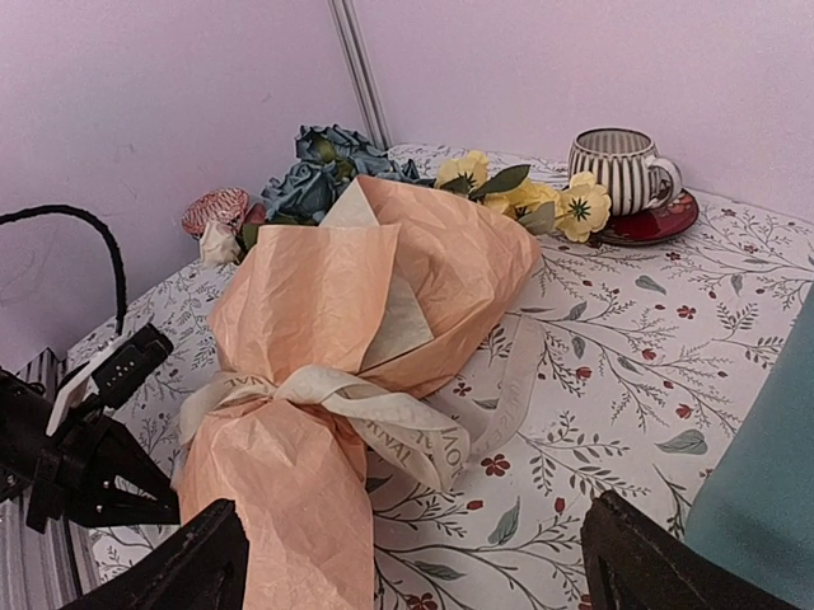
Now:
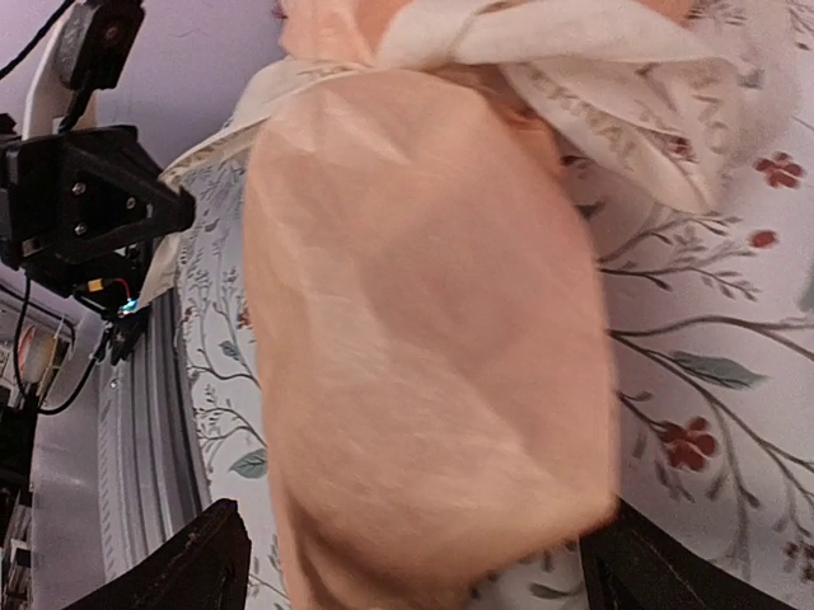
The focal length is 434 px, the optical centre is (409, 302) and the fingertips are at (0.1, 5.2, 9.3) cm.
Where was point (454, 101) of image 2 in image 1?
[318, 435]
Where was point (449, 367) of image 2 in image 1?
[310, 562]
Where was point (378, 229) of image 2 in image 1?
[280, 501]
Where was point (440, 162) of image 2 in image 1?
[308, 470]
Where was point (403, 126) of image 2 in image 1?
[292, 446]
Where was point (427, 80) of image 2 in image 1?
[306, 420]
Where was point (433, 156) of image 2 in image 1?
[305, 466]
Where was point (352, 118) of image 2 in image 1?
[267, 437]
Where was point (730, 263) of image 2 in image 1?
[453, 517]
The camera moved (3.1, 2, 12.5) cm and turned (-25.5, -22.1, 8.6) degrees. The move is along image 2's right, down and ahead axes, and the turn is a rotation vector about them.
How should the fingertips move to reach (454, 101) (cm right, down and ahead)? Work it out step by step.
In image 1: (318, 435)
Lens distortion: too large to triangulate
Depth by eye ≈ 10.3 cm
Right of the camera ≈ 1.2 cm
Down from the camera ≈ -5.2 cm
From the fingertips = (right, down, depth) - fingertips = (1.2, -5.2, 10.3) - (0.1, 5.2, 9.3) = (1.1, -10.4, 1.0) cm
Is that point where the fingertips would close? no
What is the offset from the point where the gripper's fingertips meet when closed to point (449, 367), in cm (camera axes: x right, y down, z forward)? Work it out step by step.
In image 1: (310, 562)
Lens distortion: too large to triangulate
Depth by eye ≈ 7.4 cm
Right of the camera = (x - centre x) * depth / focal length = (449 - 409) * 7.4 / 434 = 0.7 cm
Down from the camera = (y - centre y) * depth / focal length = (367 - 302) * 7.4 / 434 = 1.1 cm
From the fingertips = (right, down, depth) - fingertips = (0.7, 1.1, 7.4) - (0.1, 5.2, 9.3) = (0.6, -4.1, -1.9) cm
Is that point where the fingertips would close? no
